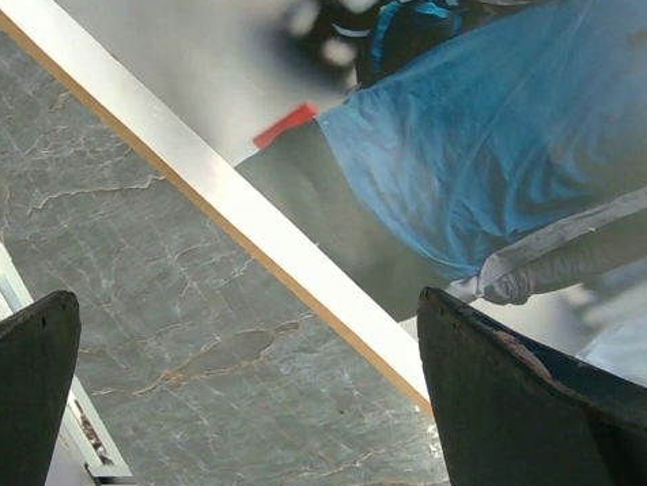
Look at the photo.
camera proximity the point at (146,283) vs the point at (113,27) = the point at (113,27)
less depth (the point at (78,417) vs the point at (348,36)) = the point at (348,36)
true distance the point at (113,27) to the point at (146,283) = 10.6 cm
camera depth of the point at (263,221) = 21.8 cm
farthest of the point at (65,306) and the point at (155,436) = the point at (155,436)
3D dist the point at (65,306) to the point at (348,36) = 11.4 cm
